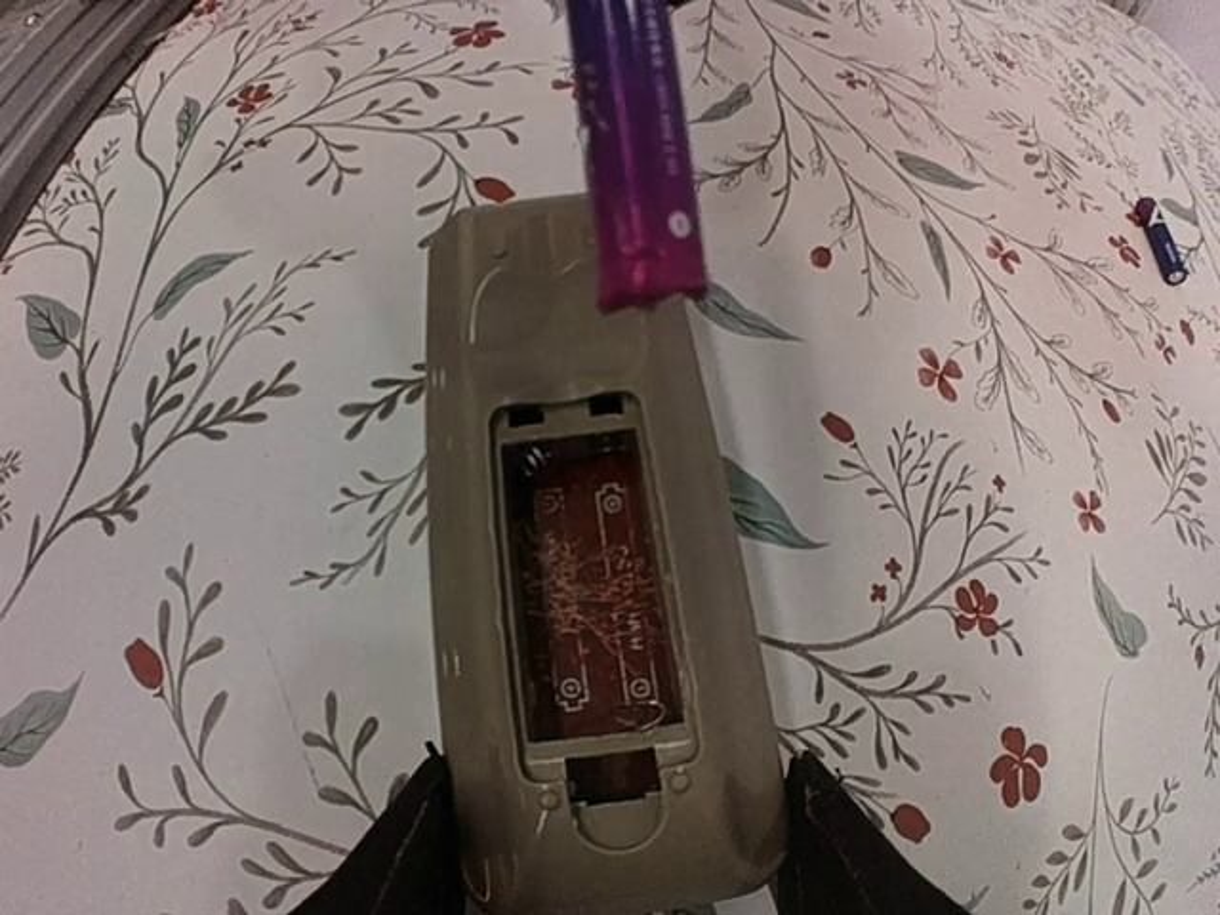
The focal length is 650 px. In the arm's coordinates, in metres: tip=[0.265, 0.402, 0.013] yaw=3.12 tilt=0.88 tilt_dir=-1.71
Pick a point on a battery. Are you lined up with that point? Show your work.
Battery: at (1150, 214)
Where the gripper would land if lowered straight down: (621, 786)
Error right in the picture ≈ 0.224 m
Error up in the picture ≈ 0.174 m
Picture right, in the arm's axes = (cos(yaw), sin(yaw)) = (cos(3.12), sin(3.12)) = (-1.000, 0.022)
Picture up, in the arm's axes = (-sin(yaw), cos(yaw)) = (-0.022, -1.000)
Move = error right × picture right + error up × picture up = 0.224 × (-1.000, 0.022) + 0.174 × (-0.022, -1.000) = (-0.228, -0.169) m
Target = tip + move = (0.265, 0.402) + (-0.228, -0.169) = (0.037, 0.233) m
Length of the move = √((-0.228)² + (-0.169)²) = 0.284 m
Lined up (within 0.02 m)? 0.284 ≥ 0.02, so no
